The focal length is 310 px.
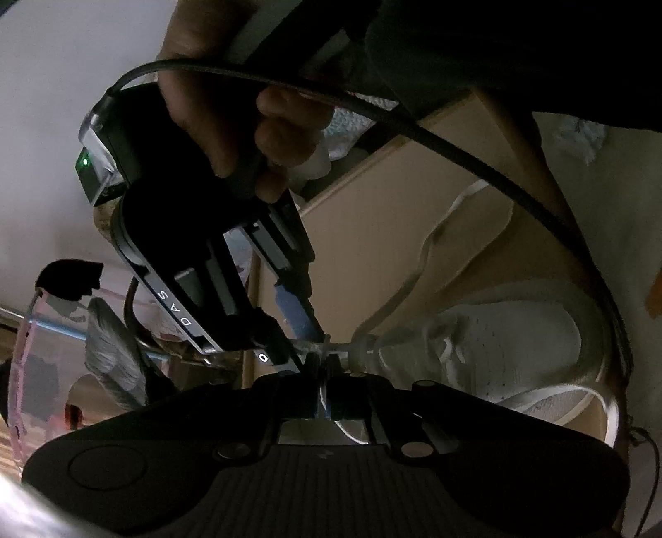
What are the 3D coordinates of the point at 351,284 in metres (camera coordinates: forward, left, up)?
(0.348, -0.028, 0.003)

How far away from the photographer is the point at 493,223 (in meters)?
0.229

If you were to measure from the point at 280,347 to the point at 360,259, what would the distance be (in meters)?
0.205

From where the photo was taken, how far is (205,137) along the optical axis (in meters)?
0.113

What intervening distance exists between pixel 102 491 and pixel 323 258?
0.371 m

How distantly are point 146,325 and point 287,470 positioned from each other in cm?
144.9

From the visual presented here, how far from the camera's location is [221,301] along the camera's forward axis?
142mm

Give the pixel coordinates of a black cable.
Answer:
[455,152]

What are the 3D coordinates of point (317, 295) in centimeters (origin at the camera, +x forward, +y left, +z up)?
(38.8, 1.1, -0.9)

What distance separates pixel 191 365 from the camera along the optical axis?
4.582 ft

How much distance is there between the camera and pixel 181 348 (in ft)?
4.195

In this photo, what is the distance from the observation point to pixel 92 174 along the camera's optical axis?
12.4 cm

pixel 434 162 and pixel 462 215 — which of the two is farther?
pixel 434 162

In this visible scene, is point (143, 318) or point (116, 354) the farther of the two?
point (143, 318)

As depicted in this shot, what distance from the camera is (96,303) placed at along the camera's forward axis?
82.1cm

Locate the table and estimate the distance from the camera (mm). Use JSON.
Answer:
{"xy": [372, 248], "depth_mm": 338}

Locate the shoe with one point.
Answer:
(516, 343)

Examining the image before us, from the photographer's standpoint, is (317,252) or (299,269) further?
(317,252)

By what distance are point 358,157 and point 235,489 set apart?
0.822 metres

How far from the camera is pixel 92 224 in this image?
53.09 inches
